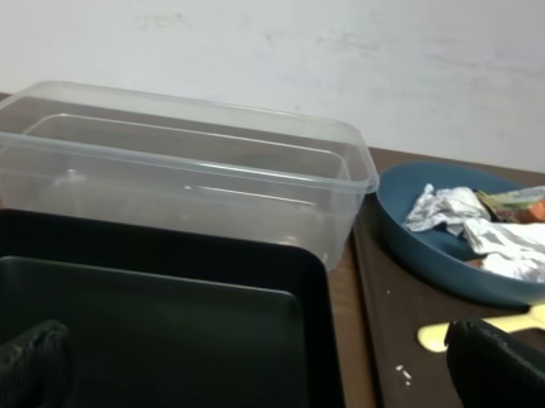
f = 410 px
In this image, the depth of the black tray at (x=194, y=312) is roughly 12 in.
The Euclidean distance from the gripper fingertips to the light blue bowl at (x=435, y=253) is 11 in.
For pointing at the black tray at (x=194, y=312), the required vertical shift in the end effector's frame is down.
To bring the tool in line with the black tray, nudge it left.
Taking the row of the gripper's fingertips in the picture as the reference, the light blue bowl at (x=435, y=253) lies above it.
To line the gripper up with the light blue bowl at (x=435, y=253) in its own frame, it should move 6 in to the right and 5 in down.
